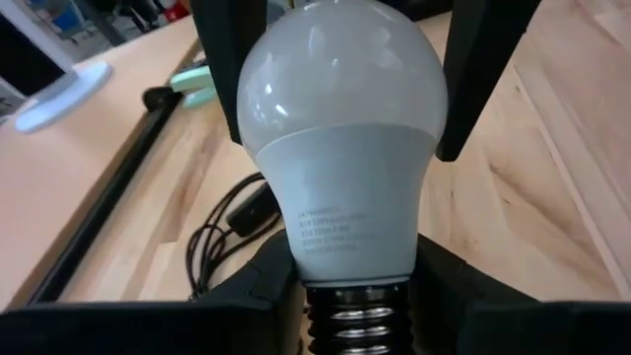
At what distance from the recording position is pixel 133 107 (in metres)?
0.658

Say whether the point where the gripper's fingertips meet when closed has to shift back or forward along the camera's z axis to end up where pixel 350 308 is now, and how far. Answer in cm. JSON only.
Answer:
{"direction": "back", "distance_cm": 3.7}

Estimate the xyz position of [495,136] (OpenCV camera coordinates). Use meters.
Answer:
(0.162, -0.040, 0.290)

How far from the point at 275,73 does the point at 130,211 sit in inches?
17.01

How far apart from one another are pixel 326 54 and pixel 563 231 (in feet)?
0.765

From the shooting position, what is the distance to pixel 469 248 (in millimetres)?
235

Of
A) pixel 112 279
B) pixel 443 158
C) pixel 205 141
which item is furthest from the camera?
pixel 205 141

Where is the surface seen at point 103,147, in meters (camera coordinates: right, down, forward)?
(-0.400, -0.062, 0.588)

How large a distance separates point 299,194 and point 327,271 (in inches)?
0.77

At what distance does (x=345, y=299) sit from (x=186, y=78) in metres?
0.557

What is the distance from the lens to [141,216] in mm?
411

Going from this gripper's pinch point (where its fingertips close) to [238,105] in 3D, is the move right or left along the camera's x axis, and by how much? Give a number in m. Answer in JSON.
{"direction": "left", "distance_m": 0.033}

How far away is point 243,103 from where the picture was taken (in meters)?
0.085

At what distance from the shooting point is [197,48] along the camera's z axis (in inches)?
31.26

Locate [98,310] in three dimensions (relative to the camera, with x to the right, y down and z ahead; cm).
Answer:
(-2.3, 1.4, 3.3)

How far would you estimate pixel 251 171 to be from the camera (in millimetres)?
387

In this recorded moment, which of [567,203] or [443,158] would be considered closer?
[443,158]

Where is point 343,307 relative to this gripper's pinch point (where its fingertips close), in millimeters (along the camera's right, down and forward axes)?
(-4, 10, -36)

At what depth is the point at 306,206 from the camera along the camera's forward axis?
7.7cm

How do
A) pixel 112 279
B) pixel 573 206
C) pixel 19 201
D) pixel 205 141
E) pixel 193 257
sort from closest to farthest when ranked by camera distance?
pixel 573 206, pixel 193 257, pixel 112 279, pixel 205 141, pixel 19 201

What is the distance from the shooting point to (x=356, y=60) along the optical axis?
6.9 cm

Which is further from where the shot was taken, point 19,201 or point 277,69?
point 19,201

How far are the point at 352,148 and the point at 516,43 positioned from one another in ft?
0.162

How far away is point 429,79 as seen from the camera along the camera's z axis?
0.074 m

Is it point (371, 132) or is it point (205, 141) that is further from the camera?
point (205, 141)

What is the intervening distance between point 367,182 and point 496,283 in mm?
33

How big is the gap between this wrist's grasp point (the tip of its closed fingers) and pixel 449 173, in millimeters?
205
